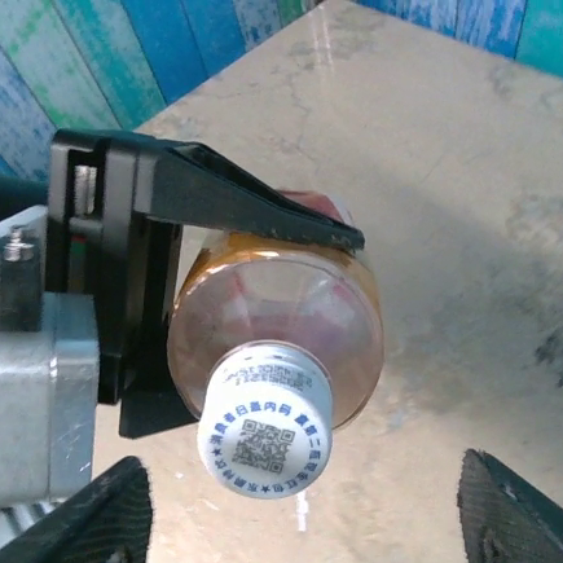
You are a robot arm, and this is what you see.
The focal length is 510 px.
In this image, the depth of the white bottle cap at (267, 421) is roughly 4.2 inches.
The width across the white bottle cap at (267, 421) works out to 1.1 inches.
